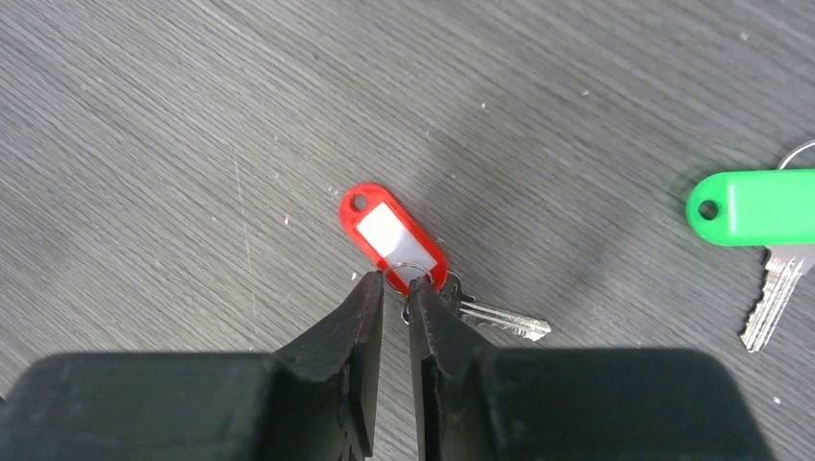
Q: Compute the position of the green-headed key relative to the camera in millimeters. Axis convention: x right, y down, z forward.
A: (103, -8, 121)
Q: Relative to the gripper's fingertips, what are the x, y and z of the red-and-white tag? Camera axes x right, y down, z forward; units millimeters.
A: (-3, -19, 4)
